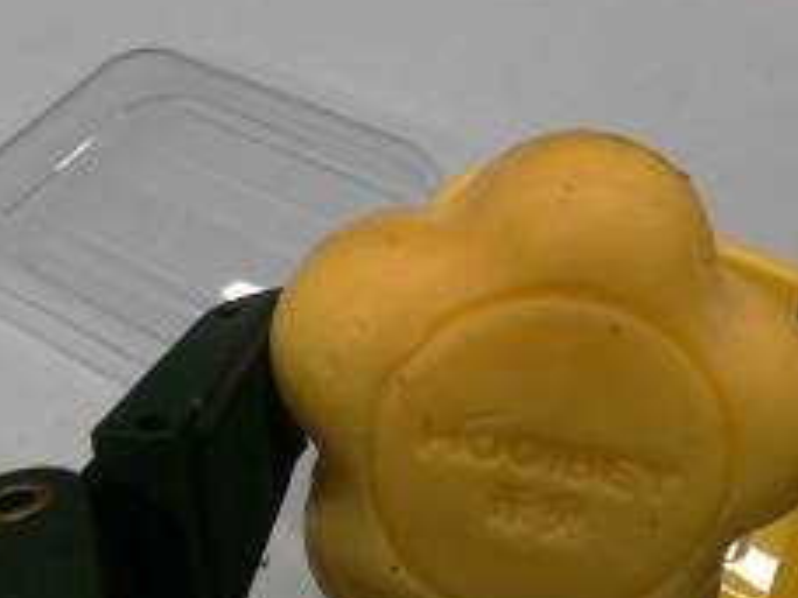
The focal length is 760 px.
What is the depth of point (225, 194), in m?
0.25
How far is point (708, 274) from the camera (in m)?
0.07
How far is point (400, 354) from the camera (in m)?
0.07
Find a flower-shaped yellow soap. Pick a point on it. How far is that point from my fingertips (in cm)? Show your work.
Where the fingertips would meet: at (538, 358), depth ≈ 11.2 cm
Flower-shaped yellow soap: at (558, 393), depth ≈ 7.0 cm
Forward = object depth − fingertip depth = 7.0 − 11.2 = -4.2 cm
Right of the fingertips ≈ -0.1 cm
Down from the fingertips ≈ 0.1 cm
Straight-line distance = √(forward² + right² + down²) = √((-4.2)² + (-0.1)² + 0.1²) = 4.2 cm
